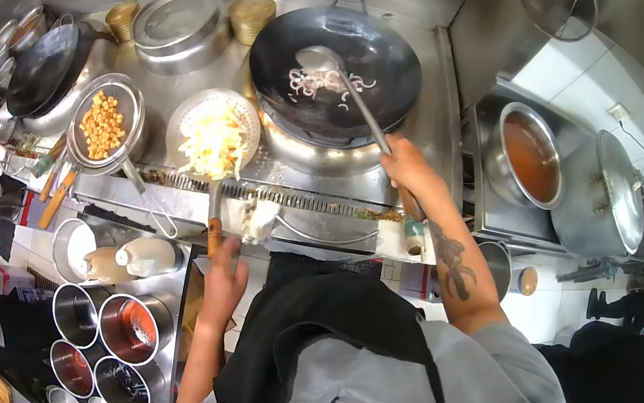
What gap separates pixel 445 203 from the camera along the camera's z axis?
1.336 ft

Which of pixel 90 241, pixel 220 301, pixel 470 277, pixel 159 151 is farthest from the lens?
pixel 159 151

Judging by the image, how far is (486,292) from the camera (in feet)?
1.190

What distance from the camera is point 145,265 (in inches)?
19.38

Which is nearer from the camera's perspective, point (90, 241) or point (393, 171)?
point (393, 171)

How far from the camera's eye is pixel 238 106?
0.722m

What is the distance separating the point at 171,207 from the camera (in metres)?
0.676

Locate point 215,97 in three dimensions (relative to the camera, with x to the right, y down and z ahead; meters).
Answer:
(-0.292, -0.290, 0.715)

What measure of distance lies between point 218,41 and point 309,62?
1.208 feet

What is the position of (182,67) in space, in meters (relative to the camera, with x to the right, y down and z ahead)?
(-0.471, -0.470, 0.822)

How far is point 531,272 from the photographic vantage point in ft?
3.884

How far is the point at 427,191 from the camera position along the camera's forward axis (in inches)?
16.49

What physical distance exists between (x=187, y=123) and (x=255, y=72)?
0.247m

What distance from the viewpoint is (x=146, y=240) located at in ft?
1.636

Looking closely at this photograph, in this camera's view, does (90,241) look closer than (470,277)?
No

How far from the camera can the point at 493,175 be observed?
2.234 feet

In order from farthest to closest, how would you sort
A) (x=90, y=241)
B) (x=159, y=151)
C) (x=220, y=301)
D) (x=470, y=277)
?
(x=159, y=151) → (x=90, y=241) → (x=220, y=301) → (x=470, y=277)

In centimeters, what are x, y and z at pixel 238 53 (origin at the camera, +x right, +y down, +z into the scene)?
(-27.8, -51.7, 86.2)

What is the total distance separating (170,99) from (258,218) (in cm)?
55.4

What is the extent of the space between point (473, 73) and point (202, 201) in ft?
3.299

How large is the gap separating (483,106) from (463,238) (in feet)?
1.665

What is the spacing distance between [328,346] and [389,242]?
17.61 inches
